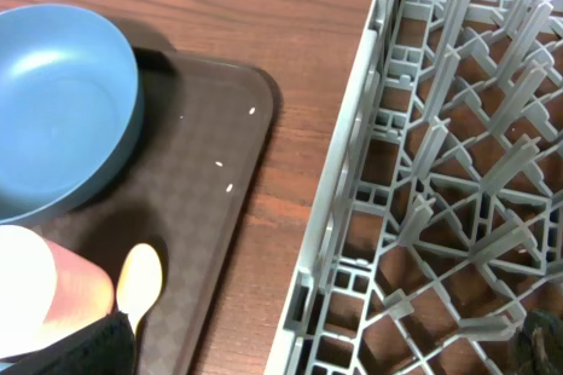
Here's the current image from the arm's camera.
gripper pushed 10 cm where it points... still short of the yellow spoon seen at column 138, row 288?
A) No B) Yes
B
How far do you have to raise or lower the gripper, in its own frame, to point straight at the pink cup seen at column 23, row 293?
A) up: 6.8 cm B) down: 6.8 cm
B
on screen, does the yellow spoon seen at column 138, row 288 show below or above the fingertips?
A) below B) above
B
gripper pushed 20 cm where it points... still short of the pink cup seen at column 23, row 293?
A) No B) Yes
A
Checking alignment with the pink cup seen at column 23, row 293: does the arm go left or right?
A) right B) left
B
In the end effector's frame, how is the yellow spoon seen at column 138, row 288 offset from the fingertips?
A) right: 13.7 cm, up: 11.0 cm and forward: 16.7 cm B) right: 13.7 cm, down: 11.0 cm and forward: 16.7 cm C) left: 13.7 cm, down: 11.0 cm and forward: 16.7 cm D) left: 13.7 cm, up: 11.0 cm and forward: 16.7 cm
C
